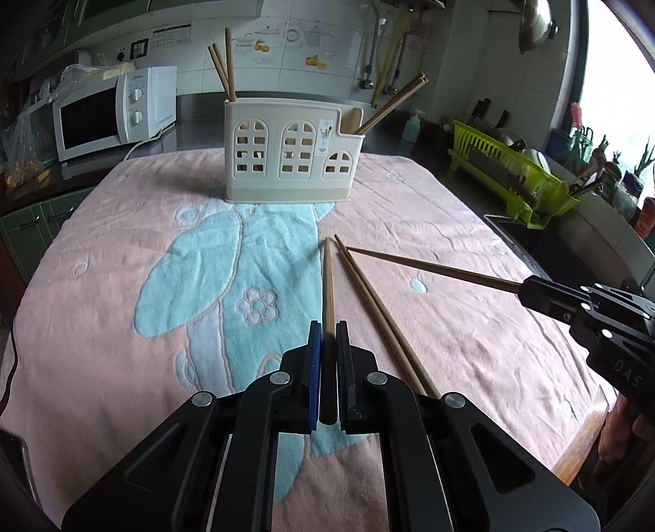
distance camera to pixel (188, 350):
6.7 inches
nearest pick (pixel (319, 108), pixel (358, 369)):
Pixel (358, 369)
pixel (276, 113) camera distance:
10.4 inches
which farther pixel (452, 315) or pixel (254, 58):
Pixel (254, 58)
